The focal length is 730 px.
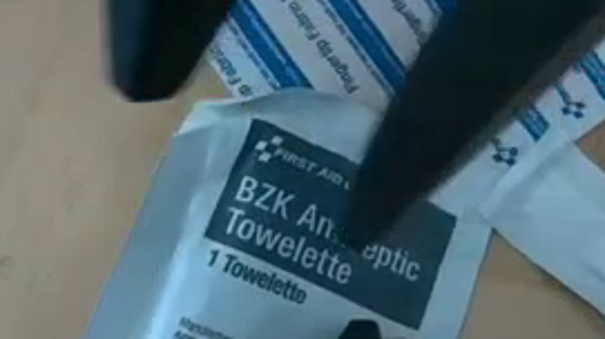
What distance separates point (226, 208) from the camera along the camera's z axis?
0.09m

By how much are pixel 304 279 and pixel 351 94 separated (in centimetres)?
2.7

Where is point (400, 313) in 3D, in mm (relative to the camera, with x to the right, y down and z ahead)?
(13, 19, 93)

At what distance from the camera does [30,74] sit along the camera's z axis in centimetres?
9.3

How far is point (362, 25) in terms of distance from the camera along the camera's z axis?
105mm

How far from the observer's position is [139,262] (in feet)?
0.29

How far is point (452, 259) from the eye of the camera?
0.10 m

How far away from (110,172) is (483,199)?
0.162ft

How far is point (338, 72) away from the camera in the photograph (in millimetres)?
102

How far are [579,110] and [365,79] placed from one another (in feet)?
0.10

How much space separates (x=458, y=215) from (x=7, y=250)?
0.06 metres

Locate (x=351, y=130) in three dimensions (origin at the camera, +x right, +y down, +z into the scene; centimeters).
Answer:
(0.7, -0.5, 9.8)

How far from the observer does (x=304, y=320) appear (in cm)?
9.1

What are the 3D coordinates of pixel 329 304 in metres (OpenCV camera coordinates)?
(0.003, 0.017, 0.092)

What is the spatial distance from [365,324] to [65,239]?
0.04 metres

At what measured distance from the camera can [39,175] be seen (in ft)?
0.29

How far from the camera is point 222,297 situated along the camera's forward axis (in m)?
0.09
